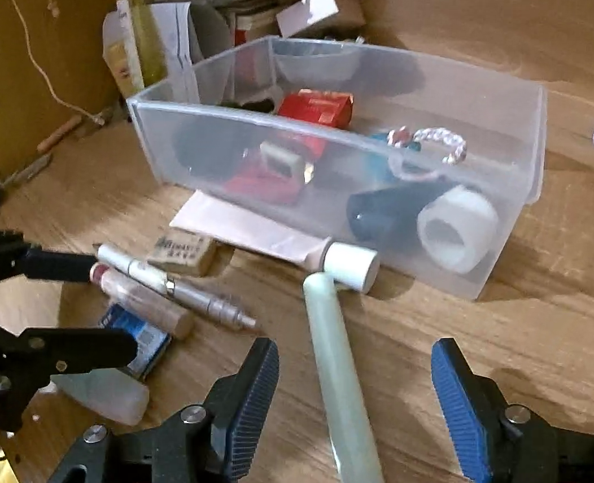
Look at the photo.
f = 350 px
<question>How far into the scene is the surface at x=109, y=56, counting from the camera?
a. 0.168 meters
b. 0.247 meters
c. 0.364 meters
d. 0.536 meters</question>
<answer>c</answer>
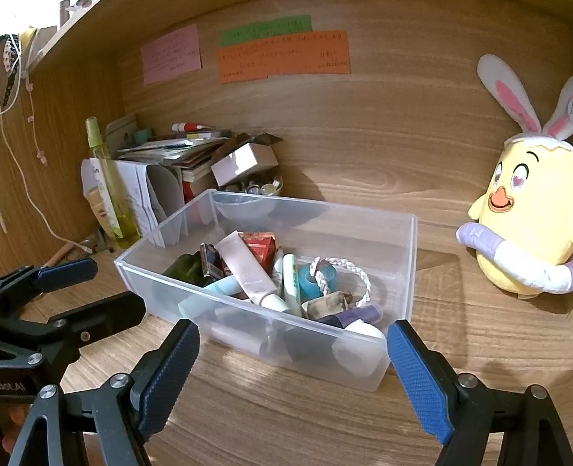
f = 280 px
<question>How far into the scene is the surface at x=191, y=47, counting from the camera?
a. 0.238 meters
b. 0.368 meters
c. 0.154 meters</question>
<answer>b</answer>
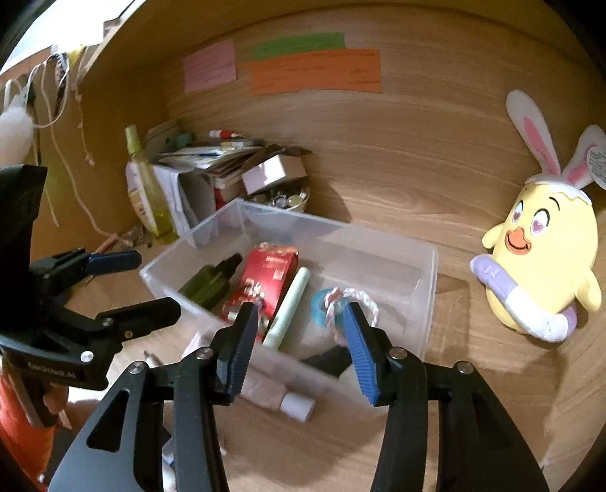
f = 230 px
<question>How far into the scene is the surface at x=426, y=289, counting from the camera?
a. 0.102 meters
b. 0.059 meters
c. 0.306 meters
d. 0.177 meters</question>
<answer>d</answer>
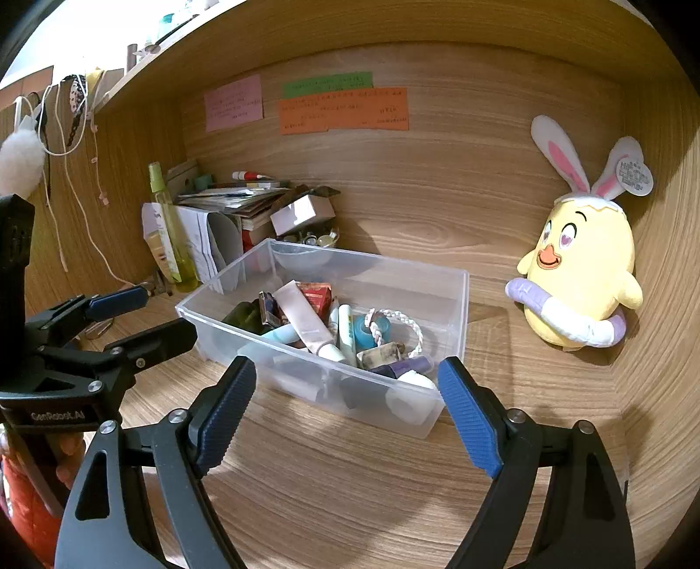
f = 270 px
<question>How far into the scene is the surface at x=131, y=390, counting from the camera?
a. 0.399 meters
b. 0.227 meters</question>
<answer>b</answer>
